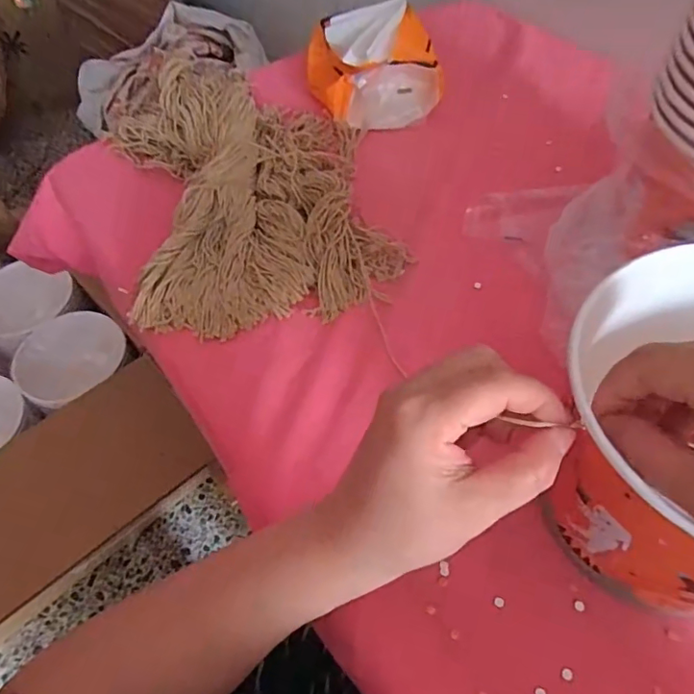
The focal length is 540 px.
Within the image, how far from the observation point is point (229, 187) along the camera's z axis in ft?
1.471

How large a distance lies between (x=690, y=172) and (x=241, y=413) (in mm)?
319

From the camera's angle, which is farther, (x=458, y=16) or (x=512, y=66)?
(x=458, y=16)

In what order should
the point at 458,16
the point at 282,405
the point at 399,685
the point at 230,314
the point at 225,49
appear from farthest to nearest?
the point at 225,49 → the point at 458,16 → the point at 230,314 → the point at 282,405 → the point at 399,685

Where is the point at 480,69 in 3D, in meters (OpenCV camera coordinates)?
(0.151, -0.316, 0.633)

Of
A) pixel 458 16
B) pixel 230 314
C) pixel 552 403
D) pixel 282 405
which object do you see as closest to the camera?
pixel 552 403

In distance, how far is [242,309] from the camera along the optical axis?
0.428 m

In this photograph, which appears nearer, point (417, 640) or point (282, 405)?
point (417, 640)

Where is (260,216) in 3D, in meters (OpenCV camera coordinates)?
(-0.070, -0.106, 0.444)

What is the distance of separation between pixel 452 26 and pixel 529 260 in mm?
411

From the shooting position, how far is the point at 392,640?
0.296m

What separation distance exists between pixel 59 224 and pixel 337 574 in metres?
0.508

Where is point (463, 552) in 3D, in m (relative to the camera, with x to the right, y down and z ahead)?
(0.069, 0.122, 0.321)

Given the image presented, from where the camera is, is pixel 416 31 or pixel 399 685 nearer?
pixel 399 685

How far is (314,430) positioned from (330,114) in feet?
1.182

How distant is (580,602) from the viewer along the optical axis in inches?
11.90

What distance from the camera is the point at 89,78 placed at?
3.786 ft

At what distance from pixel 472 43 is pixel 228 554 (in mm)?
642

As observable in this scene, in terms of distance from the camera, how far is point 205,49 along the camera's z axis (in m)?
1.040

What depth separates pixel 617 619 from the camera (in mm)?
297

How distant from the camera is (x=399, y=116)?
57.1cm

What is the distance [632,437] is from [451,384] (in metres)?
0.071

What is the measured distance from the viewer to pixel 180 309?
43.1 cm
